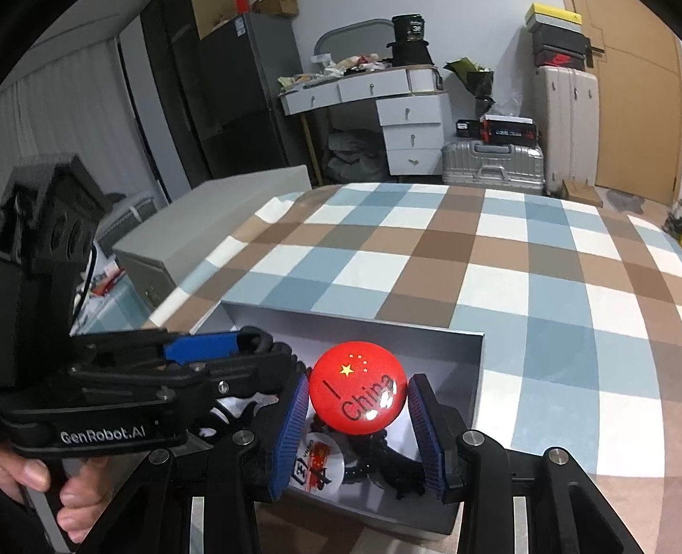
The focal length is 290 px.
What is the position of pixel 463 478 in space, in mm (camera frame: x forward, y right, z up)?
(58, 31, -52)

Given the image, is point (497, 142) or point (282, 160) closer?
point (497, 142)

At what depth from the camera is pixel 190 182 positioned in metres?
2.526

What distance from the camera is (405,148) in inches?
58.79

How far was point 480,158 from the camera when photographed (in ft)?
3.638

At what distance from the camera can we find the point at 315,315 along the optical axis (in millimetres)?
171

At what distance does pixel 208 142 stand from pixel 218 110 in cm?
33.8

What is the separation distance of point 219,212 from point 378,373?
44.2 cm

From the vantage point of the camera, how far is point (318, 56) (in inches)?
55.47

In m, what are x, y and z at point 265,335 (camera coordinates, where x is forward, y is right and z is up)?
(0.146, -0.039, -0.029)

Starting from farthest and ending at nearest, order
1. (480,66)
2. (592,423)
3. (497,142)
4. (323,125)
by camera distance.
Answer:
(323,125), (480,66), (497,142), (592,423)

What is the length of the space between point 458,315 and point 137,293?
0.861m

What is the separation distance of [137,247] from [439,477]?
0.616m

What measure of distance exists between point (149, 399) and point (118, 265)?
1067mm

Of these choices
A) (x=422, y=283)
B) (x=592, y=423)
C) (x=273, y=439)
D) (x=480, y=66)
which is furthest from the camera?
(x=480, y=66)

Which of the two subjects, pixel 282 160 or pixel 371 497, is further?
pixel 282 160

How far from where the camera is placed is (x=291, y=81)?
5.402 feet

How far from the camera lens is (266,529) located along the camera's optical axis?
12.1cm

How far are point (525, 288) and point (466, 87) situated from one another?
165.4 cm

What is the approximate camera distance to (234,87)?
161.8cm

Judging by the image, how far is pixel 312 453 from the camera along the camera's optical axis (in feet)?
0.472

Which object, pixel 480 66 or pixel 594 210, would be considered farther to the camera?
pixel 480 66

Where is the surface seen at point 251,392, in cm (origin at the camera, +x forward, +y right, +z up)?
(12.0, -4.1, -5.1)
